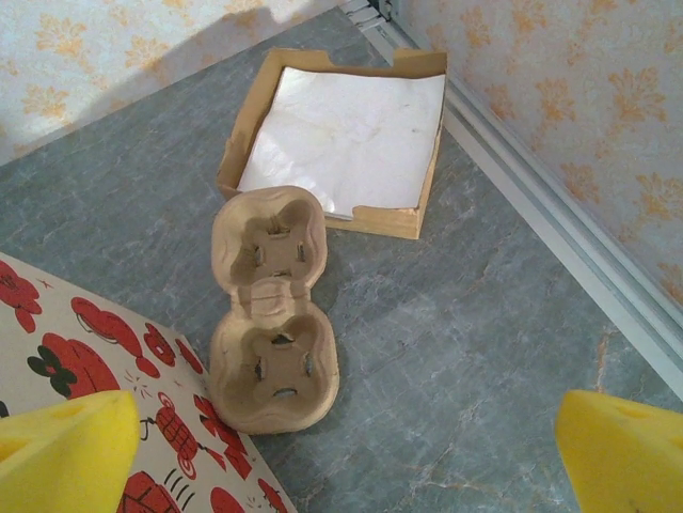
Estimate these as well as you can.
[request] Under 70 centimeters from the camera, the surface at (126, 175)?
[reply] yep
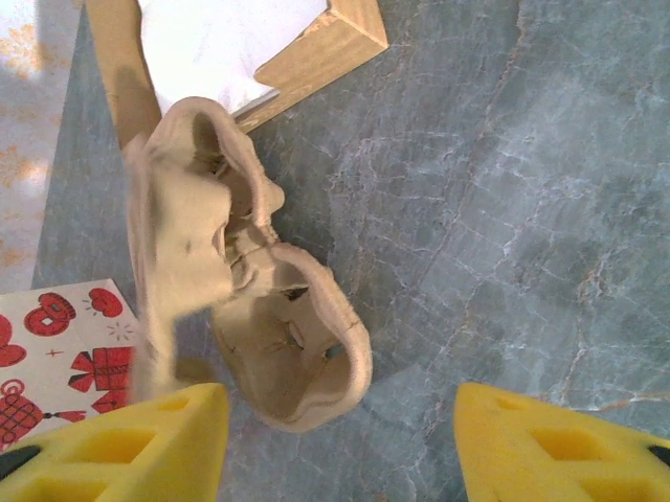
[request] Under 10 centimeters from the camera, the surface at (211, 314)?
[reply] nope
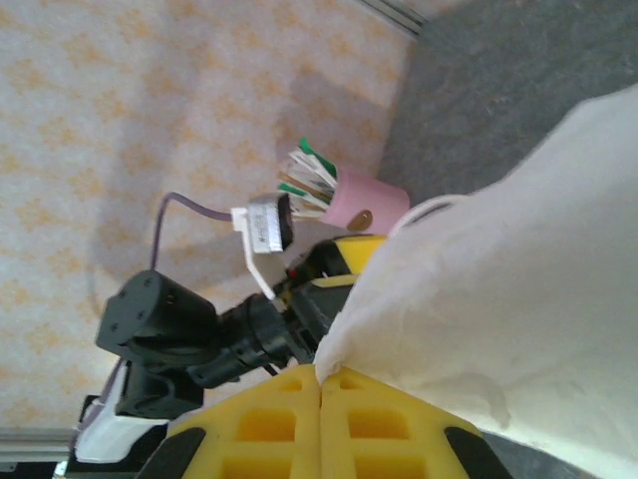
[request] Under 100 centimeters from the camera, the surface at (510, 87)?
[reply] yep
